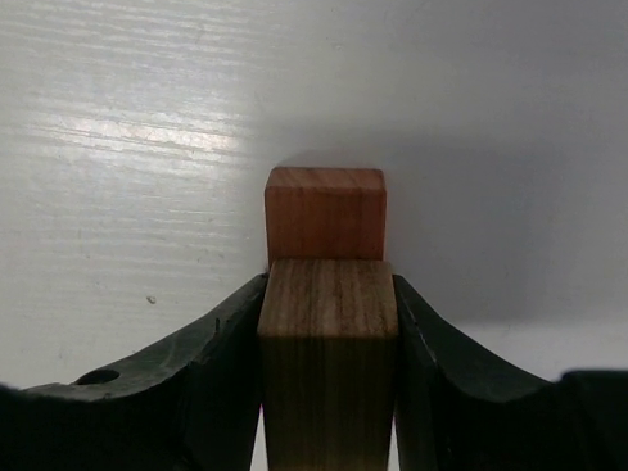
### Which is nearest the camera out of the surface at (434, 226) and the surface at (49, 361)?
The surface at (434, 226).

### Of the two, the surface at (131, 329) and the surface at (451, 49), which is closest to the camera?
The surface at (451, 49).

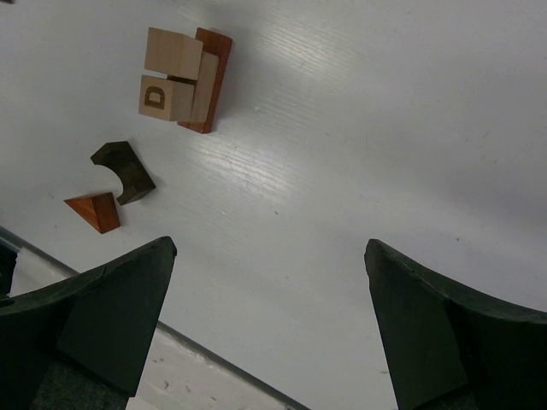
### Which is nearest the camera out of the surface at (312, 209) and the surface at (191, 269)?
The surface at (312, 209).

